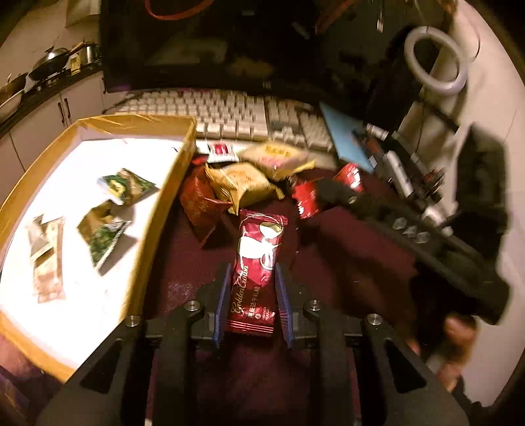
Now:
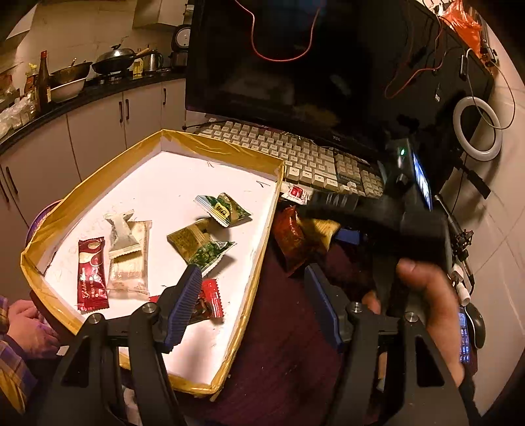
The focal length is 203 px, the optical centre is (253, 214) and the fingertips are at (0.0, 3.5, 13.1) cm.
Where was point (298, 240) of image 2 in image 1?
[203, 202]
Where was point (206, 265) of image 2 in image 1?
[104, 251]
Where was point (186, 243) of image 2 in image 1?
[88, 231]
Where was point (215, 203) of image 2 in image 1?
[110, 182]
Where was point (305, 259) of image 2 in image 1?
[215, 224]
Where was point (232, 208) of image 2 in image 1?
[133, 182]
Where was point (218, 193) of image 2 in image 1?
[118, 170]
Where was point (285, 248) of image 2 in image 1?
[191, 214]
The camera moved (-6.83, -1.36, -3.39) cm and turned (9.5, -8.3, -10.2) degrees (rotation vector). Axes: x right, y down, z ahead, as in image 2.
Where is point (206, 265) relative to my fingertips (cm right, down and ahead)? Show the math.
Match in image 1: (104, 251)
Lens distortion: too large to triangulate
Depth by eye ≈ 18.1 cm
Right of the camera ≈ -4.3 cm
Down from the camera ≈ 4.7 cm
From the fingertips = (right, down, depth) − fingertips = (-4.3, 4.7, 18.1) − (0.0, 3.5, 13.1) = (-4.3, 1.2, 5.0) cm
Between the fingers? no
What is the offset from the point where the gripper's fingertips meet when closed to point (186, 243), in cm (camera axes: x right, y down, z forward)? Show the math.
Match in image 1: (88, 231)
Lens distortion: too large to triangulate
Depth by eye ≈ 19.4 cm
Right of the camera ≈ -6.7 cm
Down from the camera ≈ 2.9 cm
From the fingertips = (right, down, depth) − fingertips = (-6.7, 2.9, 19.4) − (0.0, 3.5, 13.1) = (-6.7, -0.6, 6.3) cm
Between the fingers? no
